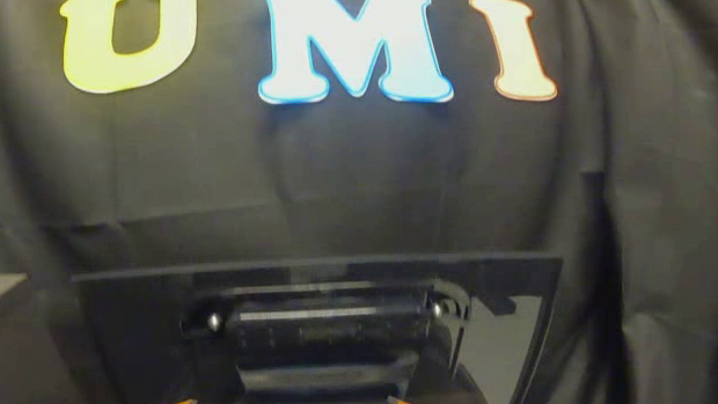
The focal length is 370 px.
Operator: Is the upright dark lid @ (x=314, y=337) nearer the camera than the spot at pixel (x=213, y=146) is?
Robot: Yes
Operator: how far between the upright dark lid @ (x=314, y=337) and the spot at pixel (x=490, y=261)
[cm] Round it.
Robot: Approximately 13 cm
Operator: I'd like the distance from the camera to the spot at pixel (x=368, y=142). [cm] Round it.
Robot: Approximately 63 cm
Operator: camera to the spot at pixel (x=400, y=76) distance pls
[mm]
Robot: Approximately 632 mm
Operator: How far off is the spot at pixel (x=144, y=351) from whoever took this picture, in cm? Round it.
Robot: Approximately 21 cm
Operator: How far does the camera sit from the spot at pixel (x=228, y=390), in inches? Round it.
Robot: Approximately 9 in
